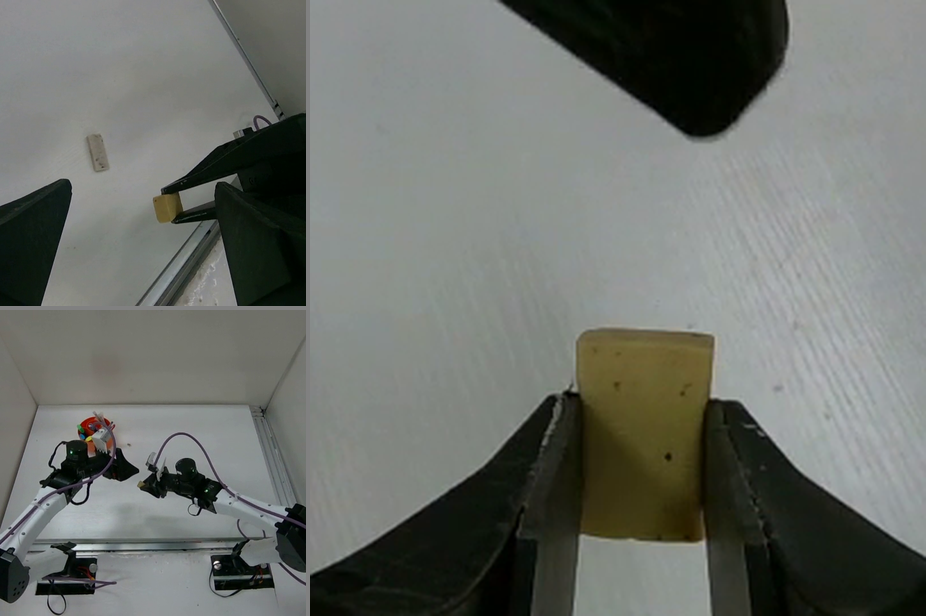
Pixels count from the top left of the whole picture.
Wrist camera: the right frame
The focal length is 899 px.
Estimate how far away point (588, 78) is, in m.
0.378
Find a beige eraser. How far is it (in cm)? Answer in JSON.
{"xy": [647, 410], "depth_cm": 14.3}
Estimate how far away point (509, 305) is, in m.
0.338
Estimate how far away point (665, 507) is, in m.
0.145
